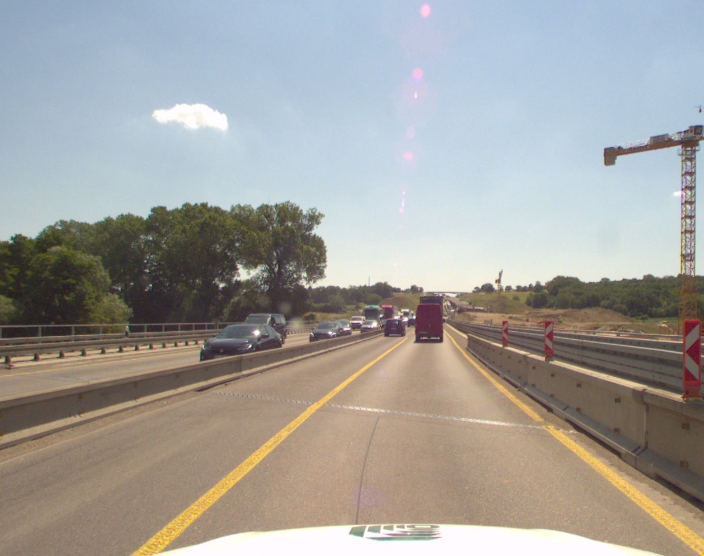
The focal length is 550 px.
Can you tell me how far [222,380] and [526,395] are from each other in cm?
695

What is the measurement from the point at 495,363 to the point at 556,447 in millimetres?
10154

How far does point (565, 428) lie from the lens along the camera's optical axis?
24.4 feet

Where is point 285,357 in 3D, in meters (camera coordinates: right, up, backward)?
(-2.19, -2.75, -19.04)

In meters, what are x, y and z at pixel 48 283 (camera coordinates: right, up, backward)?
(-41.87, -1.03, -80.00)

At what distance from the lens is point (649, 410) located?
17.2ft

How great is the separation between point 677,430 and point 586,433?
2.34m

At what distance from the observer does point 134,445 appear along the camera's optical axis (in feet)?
22.3

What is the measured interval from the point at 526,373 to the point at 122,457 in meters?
8.07

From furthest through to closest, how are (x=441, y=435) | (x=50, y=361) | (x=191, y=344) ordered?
(x=191, y=344)
(x=50, y=361)
(x=441, y=435)

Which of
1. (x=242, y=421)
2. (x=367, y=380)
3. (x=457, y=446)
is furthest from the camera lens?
(x=367, y=380)

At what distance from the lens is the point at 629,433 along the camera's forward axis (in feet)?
18.8

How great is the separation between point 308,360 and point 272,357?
11.8 ft

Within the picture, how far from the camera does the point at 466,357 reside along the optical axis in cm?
2230

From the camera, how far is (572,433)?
696 cm

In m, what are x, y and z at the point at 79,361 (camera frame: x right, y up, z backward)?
(-10.06, -3.12, -21.17)

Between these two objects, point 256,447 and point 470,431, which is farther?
point 470,431

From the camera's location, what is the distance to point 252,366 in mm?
15532

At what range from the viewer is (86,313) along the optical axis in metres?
80.2

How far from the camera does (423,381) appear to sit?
1374cm

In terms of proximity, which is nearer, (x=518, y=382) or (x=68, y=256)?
(x=518, y=382)

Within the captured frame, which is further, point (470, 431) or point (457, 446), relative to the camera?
point (470, 431)

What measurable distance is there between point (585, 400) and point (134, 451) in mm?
5781
